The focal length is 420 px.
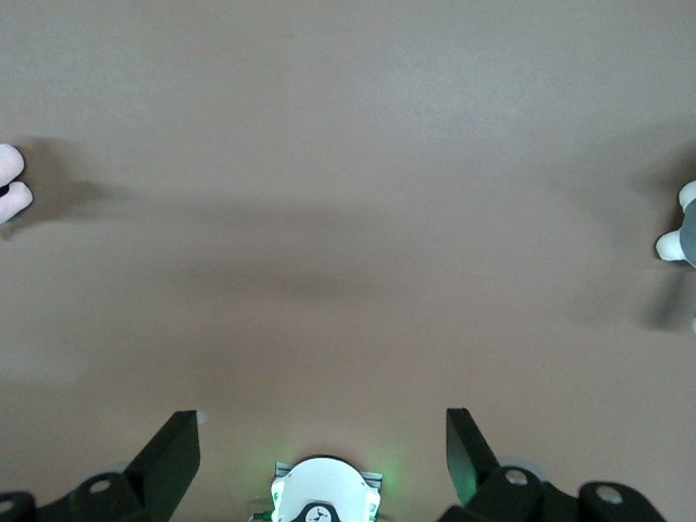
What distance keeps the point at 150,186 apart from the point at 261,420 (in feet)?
1.360

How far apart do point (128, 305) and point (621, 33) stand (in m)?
0.788

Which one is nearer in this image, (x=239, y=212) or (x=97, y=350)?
(x=239, y=212)

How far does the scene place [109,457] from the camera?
753mm

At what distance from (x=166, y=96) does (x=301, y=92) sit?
18.8 cm

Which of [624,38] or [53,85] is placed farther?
[53,85]

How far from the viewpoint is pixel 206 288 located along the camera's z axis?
0.650m

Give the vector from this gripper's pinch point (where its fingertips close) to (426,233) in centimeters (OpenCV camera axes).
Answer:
(12.0, -10.2, 43.9)

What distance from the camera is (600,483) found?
0.100 metres

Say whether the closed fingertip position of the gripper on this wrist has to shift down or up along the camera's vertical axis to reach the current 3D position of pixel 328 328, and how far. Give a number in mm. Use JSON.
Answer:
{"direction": "down", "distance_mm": 43}

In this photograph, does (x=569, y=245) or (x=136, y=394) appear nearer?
(x=569, y=245)

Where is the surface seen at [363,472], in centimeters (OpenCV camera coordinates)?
(2.3, 36.1, 72.1)

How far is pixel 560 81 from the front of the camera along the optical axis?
1.758 feet

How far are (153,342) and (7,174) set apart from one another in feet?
1.033

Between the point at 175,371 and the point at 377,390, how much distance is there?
1.100ft

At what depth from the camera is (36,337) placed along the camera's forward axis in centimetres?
69.6

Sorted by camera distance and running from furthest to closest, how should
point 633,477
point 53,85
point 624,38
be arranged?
point 633,477 → point 53,85 → point 624,38

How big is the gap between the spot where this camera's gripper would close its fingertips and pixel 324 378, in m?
0.530

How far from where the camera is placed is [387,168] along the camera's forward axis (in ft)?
1.909

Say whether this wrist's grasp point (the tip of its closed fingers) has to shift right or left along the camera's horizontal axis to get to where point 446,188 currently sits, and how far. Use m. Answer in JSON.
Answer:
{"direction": "right", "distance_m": 0.144}

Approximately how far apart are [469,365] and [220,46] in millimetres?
581

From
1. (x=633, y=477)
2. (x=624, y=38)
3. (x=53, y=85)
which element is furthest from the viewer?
(x=633, y=477)

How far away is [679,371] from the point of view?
2.067 ft

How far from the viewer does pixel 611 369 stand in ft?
2.092

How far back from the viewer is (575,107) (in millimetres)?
543

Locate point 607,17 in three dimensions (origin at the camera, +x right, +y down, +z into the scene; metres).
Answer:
(0.316, -0.301, 0.513)

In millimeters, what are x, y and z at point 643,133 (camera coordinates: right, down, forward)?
(383, -170, 545)
